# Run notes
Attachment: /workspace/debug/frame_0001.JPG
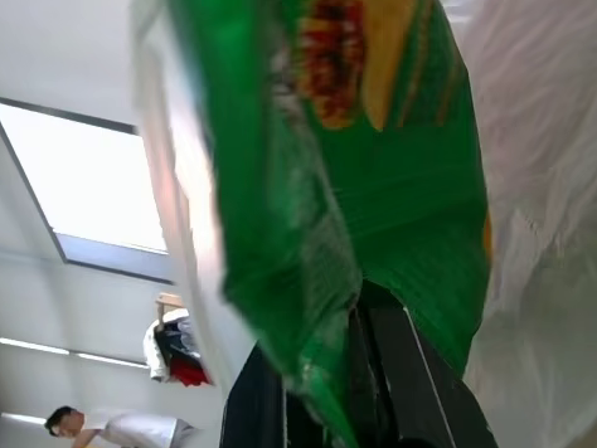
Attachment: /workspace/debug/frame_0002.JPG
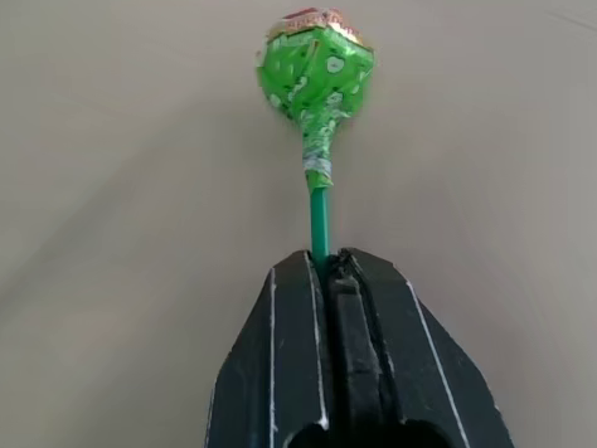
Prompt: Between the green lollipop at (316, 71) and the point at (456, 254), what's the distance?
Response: 0.050 metres

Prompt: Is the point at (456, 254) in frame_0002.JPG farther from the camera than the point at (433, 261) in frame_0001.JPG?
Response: No

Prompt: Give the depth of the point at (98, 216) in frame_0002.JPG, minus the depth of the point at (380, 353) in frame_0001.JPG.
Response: 0.042 metres

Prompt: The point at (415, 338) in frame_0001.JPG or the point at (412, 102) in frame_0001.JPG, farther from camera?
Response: The point at (412, 102) in frame_0001.JPG

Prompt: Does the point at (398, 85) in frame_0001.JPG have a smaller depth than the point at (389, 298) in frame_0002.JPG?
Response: No

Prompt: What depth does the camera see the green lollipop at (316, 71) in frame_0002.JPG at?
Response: 0.112 metres

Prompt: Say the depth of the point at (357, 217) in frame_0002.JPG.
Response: 0.111 metres

